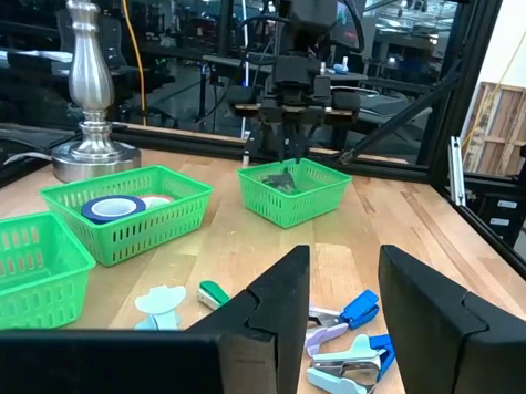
If the robot shifts sideways to the camera's left, does it go toward or away from the claw-shaped stapler remover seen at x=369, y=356?
Answer:
Away from
Counting items across the picture from one side, which side, right or left, should you count from for the claw-shaped stapler remover to be counted before the blue tape roll?
Answer:
Right
If the robot was trying to centre the blue tape roll, did its aim overshoot to the right?
Answer:
Yes
If your eyes travel up the frame, which of the blue tape roll or the claw-shaped stapler remover is the final one they meet?
Answer:
The blue tape roll
